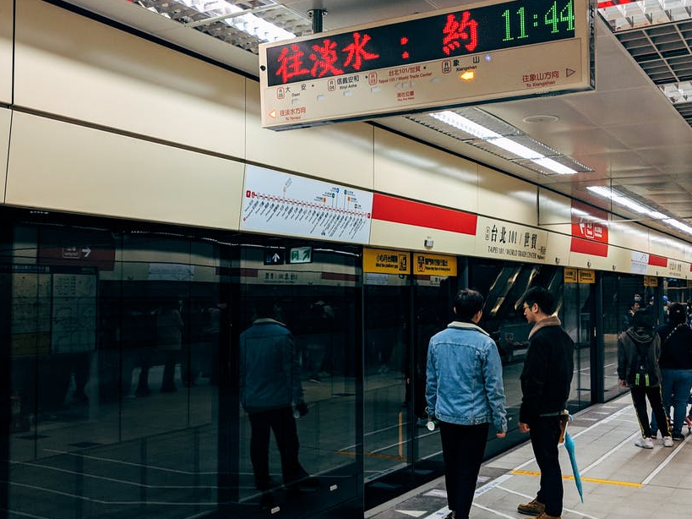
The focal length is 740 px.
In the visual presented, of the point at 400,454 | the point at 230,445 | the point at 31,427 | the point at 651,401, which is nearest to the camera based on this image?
the point at 31,427

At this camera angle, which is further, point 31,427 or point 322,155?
point 322,155

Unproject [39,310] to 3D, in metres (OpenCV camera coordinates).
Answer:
(-1.30, 0.22, 3.10)

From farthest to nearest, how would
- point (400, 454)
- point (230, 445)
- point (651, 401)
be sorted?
point (651, 401)
point (400, 454)
point (230, 445)

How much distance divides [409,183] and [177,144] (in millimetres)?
2632

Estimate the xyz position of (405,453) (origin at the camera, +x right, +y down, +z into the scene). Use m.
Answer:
(0.50, 1.61, 6.12)

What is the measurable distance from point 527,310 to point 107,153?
9.90 feet

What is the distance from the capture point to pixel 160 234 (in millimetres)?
3661

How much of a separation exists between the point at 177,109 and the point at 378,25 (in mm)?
1110

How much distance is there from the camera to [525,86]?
2922 mm

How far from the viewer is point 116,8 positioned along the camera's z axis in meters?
3.19

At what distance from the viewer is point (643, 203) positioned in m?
9.45

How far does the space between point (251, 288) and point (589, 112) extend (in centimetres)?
285

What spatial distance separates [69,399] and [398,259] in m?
3.31

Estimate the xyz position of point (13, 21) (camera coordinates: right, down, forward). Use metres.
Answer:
(-1.31, -0.94, 2.88)

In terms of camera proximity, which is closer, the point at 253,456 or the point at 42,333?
the point at 42,333

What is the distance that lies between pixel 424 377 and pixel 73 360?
3.81 meters

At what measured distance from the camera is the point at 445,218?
21.2ft

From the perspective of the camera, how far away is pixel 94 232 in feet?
10.9

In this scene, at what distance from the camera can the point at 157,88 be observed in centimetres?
355

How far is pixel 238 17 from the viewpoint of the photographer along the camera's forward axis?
3389mm

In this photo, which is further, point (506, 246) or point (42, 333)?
point (506, 246)

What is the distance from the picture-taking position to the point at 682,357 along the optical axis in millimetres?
7431
